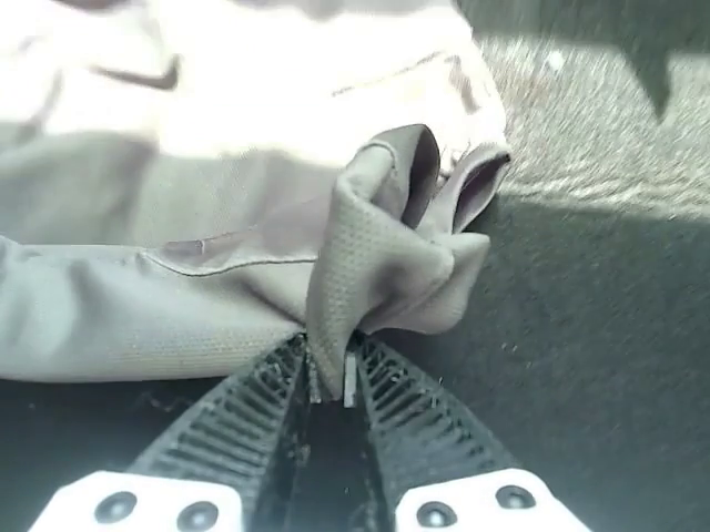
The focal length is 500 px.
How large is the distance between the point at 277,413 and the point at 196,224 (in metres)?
0.13

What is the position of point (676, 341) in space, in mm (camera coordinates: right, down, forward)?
(172, 44, 266)

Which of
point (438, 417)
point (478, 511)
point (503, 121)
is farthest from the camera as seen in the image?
point (503, 121)

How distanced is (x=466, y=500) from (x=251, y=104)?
183 millimetres

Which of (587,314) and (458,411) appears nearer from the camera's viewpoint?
(458,411)

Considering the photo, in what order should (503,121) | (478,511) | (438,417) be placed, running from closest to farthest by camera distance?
(478,511)
(438,417)
(503,121)

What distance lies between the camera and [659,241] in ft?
0.87

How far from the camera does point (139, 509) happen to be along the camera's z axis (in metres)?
0.06

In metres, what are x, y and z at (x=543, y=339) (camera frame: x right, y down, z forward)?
(0.102, 0.043, 0.266)

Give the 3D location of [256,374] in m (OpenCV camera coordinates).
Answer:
(-0.018, 0.022, 0.097)

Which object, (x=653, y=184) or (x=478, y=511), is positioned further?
(x=653, y=184)

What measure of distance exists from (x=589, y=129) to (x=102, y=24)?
0.26 meters

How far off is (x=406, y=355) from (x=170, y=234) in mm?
134

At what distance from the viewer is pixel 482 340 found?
265mm

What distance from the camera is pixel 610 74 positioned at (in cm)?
26.3

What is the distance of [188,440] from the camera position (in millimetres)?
79

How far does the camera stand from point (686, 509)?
269 mm

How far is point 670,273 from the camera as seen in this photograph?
10.44 inches

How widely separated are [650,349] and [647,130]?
0.12 m

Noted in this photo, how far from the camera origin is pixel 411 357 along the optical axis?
26.4cm

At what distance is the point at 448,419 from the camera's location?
0.272 feet

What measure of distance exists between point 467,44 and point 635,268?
0.15 meters
